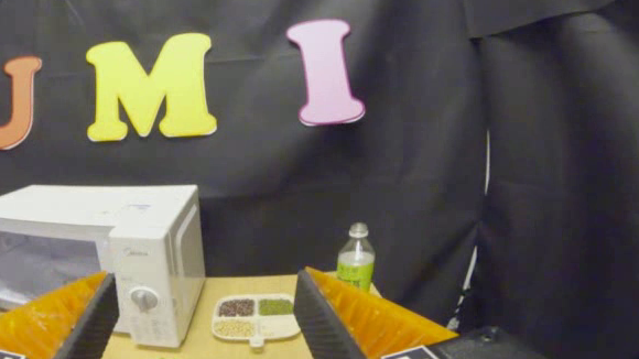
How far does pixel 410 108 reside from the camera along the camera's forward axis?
0.862 meters

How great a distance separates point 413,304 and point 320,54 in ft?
2.716

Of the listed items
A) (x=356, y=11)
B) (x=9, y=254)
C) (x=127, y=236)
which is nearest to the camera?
(x=127, y=236)

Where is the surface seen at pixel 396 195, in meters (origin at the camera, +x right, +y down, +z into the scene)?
(0.202, 0.050, 0.901)

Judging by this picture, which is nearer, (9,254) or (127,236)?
(127,236)

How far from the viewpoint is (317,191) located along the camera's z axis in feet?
2.876

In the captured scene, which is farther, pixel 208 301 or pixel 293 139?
pixel 293 139

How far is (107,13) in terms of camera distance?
2.293 feet

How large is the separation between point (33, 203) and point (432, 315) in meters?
1.118

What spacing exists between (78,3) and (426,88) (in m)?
0.965

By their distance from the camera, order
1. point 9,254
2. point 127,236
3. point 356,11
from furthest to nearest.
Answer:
1. point 356,11
2. point 9,254
3. point 127,236

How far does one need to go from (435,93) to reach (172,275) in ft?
2.487

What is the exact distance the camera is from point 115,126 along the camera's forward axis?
75.9 cm

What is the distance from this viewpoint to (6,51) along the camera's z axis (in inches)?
23.86

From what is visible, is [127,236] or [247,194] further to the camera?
[247,194]

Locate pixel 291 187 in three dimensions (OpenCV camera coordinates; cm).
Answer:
(-6.8, 2.3, 86.4)

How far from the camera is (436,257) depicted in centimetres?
93.8

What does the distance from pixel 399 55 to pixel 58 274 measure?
1011 millimetres

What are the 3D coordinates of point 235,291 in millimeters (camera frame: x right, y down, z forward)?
(-168, 284, 730)

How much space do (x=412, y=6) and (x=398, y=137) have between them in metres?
0.393

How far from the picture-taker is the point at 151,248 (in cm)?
43.4

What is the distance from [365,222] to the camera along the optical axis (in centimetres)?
91.0

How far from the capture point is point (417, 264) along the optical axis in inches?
37.05
